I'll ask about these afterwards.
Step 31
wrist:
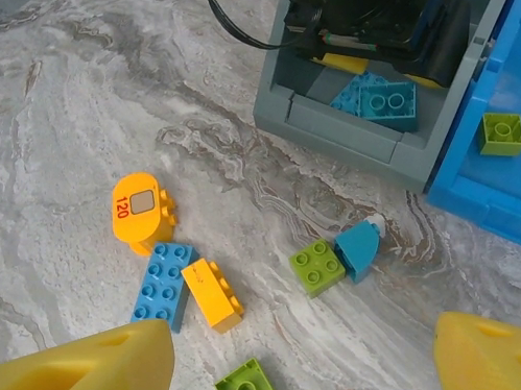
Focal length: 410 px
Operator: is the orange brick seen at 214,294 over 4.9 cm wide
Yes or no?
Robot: no
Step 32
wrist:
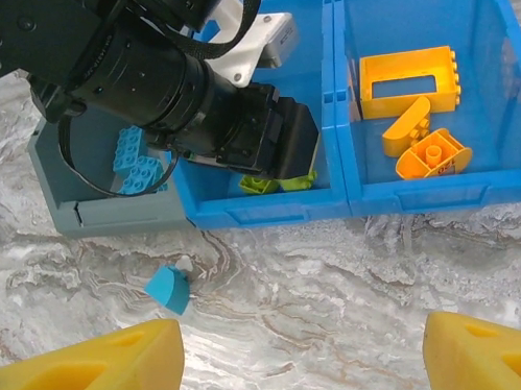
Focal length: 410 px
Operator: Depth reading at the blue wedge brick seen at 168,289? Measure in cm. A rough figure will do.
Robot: 37 cm
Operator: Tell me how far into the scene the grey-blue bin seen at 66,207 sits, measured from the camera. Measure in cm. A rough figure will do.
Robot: 42 cm
